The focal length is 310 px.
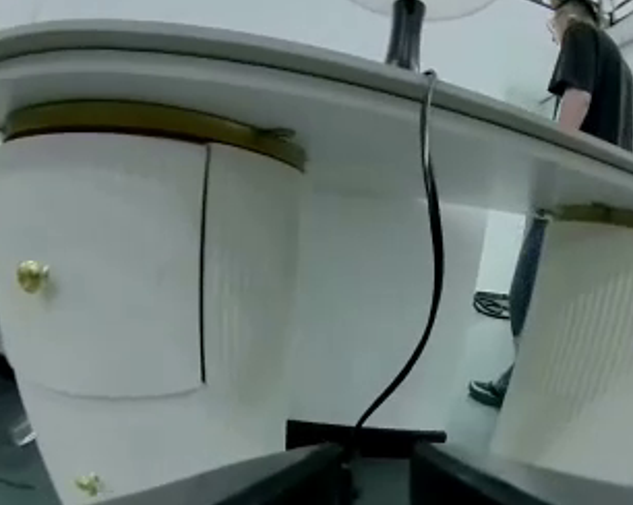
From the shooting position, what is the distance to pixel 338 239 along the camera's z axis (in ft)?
2.465

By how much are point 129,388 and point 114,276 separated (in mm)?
105

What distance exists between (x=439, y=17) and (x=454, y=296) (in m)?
0.613

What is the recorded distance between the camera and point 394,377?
77.4cm

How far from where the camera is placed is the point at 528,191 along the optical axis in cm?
36.3

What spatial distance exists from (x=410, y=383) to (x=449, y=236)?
0.411 metres

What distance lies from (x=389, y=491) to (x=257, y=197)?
2.531ft

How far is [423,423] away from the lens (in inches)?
30.82

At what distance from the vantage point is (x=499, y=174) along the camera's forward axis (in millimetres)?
316

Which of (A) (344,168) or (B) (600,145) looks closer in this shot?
(B) (600,145)

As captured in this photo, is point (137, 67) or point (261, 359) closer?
point (137, 67)

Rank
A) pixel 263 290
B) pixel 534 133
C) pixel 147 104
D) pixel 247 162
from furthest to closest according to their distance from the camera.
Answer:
pixel 263 290, pixel 247 162, pixel 147 104, pixel 534 133

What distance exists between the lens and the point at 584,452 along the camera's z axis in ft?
0.944

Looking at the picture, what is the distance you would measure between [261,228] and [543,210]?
18.65 inches

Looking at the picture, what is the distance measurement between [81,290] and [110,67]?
173mm

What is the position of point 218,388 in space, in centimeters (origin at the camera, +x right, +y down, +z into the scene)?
(-10.6, 14.0, 30.8)

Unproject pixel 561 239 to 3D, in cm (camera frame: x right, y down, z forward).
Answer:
(37.0, -3.0, 39.1)

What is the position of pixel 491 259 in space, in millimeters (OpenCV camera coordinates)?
(2035, 50, 3305)

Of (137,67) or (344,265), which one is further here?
(344,265)

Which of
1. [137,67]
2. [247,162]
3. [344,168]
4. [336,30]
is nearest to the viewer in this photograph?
[137,67]

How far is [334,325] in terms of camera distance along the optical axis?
0.774m

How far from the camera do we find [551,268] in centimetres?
40.8

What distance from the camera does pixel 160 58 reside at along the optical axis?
185 millimetres
